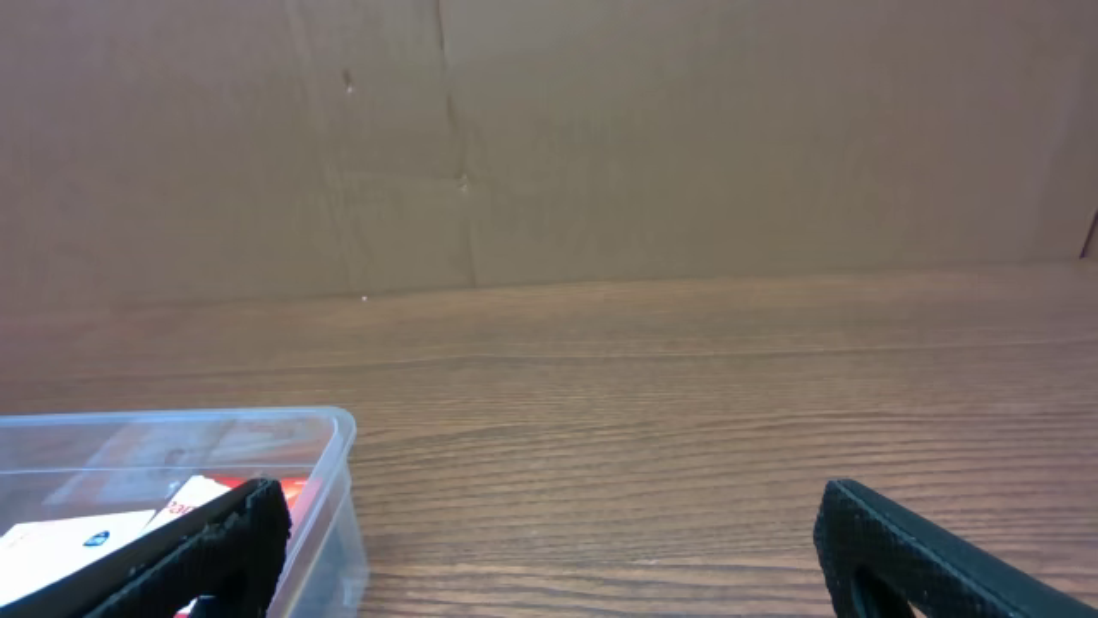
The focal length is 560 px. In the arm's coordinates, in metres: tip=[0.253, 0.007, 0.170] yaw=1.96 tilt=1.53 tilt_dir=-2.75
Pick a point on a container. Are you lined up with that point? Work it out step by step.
Container: at (90, 464)
Spot straight below the gripper: below the picture
Offset right in the picture ≈ -0.254 m
Offset up in the picture ≈ 0.157 m
Picture right, in the arm's axes = (cos(yaw), sin(yaw)) = (cos(1.96), sin(1.96)) = (-0.379, 0.925)
Picture up, in the arm's axes = (-sin(yaw), cos(yaw)) = (-0.925, -0.379)
Move = offset right × picture right + offset up × picture up = -0.254 × (-0.379, 0.925) + 0.157 × (-0.925, -0.379) = (-0.049, -0.294) m
Goal = tip + move = (0.253, 0.007) + (-0.049, -0.294) = (0.204, -0.287) m
Distance to move = √((-0.049)² + (-0.294)²) = 0.298 m
Lined up (within 0.02 m)? 0.298 ≥ 0.02, so no
